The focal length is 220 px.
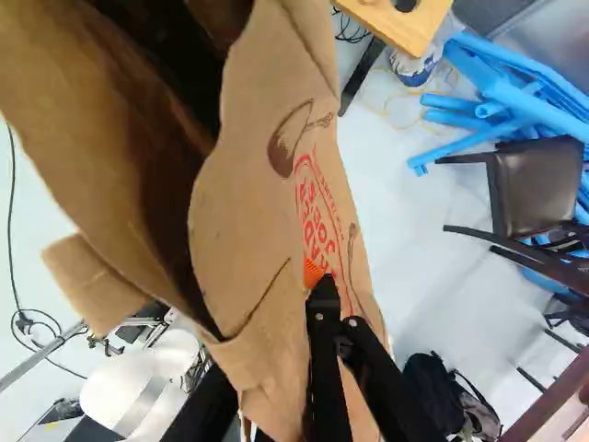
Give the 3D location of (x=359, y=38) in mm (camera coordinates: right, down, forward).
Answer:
(298, -1009, 1151)

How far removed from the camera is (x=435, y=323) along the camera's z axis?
158.6cm

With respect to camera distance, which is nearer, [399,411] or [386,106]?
[399,411]

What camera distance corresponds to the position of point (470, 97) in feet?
4.02

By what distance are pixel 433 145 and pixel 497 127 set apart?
0.967ft

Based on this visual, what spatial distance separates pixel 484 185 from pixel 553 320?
1324 mm

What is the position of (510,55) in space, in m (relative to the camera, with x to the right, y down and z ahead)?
(1.001, -0.837, 1.019)

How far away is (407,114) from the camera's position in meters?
1.25

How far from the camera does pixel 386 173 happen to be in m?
1.32

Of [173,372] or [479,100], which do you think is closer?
[173,372]

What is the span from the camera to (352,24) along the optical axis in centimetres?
113.1

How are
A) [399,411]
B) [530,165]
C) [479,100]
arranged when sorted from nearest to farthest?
[399,411]
[530,165]
[479,100]

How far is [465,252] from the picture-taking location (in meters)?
1.47

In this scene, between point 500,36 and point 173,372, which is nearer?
point 173,372

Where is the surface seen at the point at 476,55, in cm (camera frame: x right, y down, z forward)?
(85.7, -85.8, 105.9)

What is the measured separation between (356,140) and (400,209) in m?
0.50

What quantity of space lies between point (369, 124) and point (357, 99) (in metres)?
0.15

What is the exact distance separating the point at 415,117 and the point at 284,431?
151.9cm

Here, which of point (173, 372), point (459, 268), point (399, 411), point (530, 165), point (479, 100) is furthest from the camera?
point (459, 268)

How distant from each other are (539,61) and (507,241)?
900 millimetres

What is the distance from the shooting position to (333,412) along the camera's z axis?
0.273 feet

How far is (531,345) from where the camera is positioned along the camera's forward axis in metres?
1.70

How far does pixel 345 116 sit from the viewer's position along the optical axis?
48.49 inches
